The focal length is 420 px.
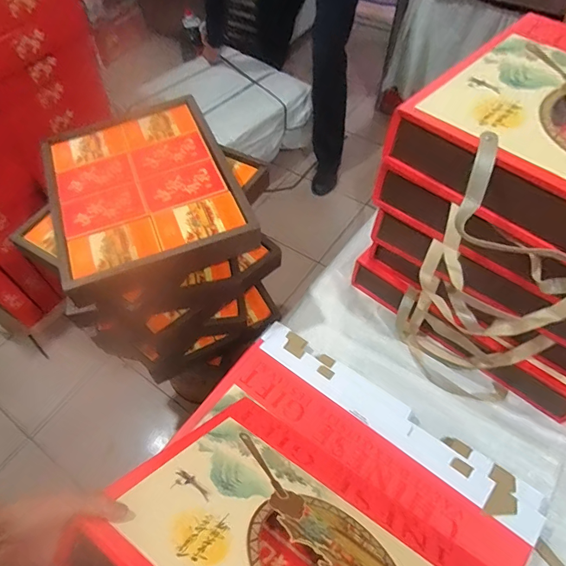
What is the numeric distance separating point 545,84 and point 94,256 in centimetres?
72.2

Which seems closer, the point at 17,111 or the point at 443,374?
the point at 443,374

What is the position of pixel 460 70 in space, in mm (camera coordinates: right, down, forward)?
(250, -301, 657)

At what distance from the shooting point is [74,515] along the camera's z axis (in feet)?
1.16

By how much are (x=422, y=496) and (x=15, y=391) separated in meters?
1.57

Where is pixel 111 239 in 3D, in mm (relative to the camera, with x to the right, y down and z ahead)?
(-309, -76, 732)

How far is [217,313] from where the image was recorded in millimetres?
907

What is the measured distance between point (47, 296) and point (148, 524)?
59.18 inches

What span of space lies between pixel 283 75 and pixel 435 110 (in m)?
1.66

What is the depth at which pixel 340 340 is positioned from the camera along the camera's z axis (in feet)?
2.86

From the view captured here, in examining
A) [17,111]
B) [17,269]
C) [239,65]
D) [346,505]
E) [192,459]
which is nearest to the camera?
[192,459]

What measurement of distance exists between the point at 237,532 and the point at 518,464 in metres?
0.55

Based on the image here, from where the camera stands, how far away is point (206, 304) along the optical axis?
0.88 metres

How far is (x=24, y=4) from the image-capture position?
3.638 feet

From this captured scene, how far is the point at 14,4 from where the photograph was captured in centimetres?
108.3

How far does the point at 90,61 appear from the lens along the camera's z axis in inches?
57.00

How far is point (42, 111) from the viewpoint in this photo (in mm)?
1275

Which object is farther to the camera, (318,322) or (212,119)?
(212,119)

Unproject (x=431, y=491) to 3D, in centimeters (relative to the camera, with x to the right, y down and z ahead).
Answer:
(23.7, 33.8, 67.3)

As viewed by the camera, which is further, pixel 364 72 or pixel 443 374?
pixel 364 72

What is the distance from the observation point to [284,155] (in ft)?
7.84

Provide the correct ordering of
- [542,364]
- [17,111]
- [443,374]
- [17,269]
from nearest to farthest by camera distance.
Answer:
[542,364]
[443,374]
[17,111]
[17,269]

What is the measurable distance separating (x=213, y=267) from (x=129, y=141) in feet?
1.12
